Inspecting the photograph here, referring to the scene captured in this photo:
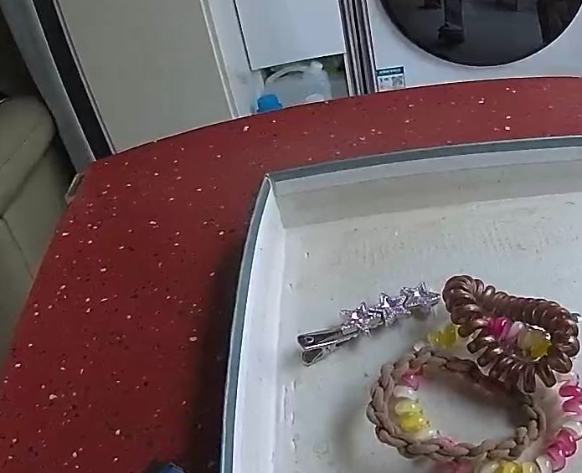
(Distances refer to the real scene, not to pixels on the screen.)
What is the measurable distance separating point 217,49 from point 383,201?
0.70 m

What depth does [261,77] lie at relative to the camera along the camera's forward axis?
4.069 ft

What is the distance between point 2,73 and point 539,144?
1201mm

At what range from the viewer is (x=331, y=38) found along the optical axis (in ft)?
3.81

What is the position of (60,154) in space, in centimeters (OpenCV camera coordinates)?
(-50.4, -18.9, 103.8)

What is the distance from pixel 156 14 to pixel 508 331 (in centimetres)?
83.0

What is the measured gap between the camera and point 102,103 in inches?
36.41

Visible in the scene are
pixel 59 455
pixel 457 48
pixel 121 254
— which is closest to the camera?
pixel 59 455

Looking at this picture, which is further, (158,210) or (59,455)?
(158,210)

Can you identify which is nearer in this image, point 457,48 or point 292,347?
point 292,347

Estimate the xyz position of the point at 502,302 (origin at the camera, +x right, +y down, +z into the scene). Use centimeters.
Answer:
(8.0, 2.4, 18.4)

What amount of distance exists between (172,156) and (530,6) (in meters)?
1.02

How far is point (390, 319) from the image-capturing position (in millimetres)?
209

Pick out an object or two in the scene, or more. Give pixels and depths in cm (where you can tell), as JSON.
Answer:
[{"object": "brown spiral hair tie", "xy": [507, 340]}, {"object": "silver star clip", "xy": [373, 319], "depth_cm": 20.9}, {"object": "braided bead bracelet", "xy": [449, 440]}, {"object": "white tray", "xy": [249, 331], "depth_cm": 20.1}]

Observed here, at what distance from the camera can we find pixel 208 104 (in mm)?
933

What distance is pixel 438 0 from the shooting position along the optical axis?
3.453ft

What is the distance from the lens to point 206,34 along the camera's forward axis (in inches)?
33.22

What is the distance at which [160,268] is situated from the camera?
291 millimetres
